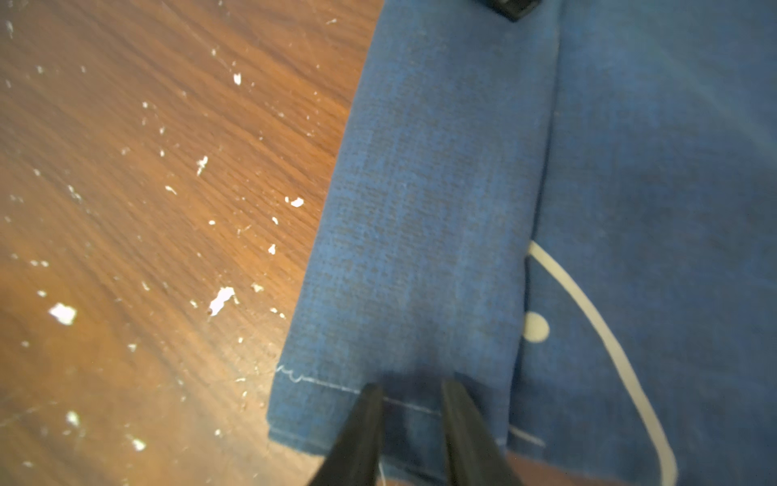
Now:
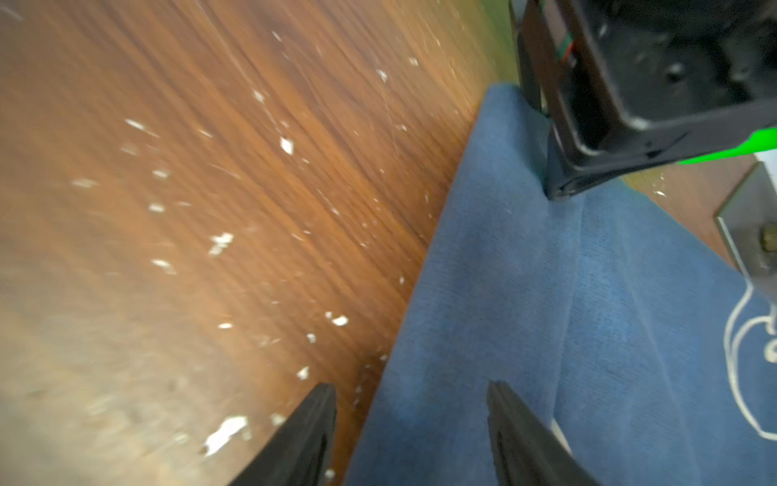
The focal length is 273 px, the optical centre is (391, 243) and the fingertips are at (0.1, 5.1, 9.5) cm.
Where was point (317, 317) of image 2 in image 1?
[277, 203]
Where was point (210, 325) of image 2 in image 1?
[202, 224]
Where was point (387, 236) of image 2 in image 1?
[330, 120]
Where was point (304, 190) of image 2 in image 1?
[254, 107]
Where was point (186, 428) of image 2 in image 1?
[195, 297]
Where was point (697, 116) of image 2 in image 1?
out of view
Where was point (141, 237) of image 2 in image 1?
[156, 175]
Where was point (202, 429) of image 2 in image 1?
[207, 297]
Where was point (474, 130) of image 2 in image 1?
out of view
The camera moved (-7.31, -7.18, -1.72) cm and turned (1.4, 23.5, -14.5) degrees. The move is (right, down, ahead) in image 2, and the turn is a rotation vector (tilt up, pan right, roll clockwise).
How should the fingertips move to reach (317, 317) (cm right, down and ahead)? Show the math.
Match in image 1: (277, 203)
Lens distortion: small
Corrected for the turn = (277, 203) rotated by (-1.4, -23.5, 14.5) degrees = (129, 146)
Disparity in x = 129 - 317 = -188 px
Pixels from centre = 129 - 391 = -262 px
Depth = (focal length * move right - pixels from centre * move ahead) / disparity = (273 * (-7.31) - (-262) * (-1.72)) / (-188) = (-1995.63 - 450.64) / (-188) = -2446.27 / (-188) = 13.0 cm
Right of the camera ≈ -3.6 cm
Down from the camera ≈ 3.3 cm
From the fingertips = (right, down, depth) - fingertips = (-3.6, 3.3, 13.0) - (0.1, 5.1, 9.5) = (-3.7, -1.8, 3.5) cm
Would the fingertips close on that exact spot? no
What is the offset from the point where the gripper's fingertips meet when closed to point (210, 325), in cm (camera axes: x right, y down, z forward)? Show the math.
Match in image 1: (202, 224)
Lens distortion: small
Corrected for the turn = (202, 224) rotated by (-1.4, -23.5, 14.5) degrees = (-26, 131)
Disparity in x = -26 - 210 = -236 px
Pixels from centre = -26 - 391 = -417 px
Depth = (focal length * move right - pixels from centre * move ahead) / disparity = (273 * (-7.31) - (-417) * (-1.72)) / (-236) = (-1995.63 - 717.24) / (-236) = -2712.87 / (-236) = 11.5 cm
Right of the camera ≈ -7.7 cm
Down from the camera ≈ 3.3 cm
From the fingertips = (right, down, depth) - fingertips = (-7.7, 3.3, 11.5) - (0.1, 5.1, 9.5) = (-7.8, -1.8, 2.0) cm
Would the fingertips close on that exact spot? no
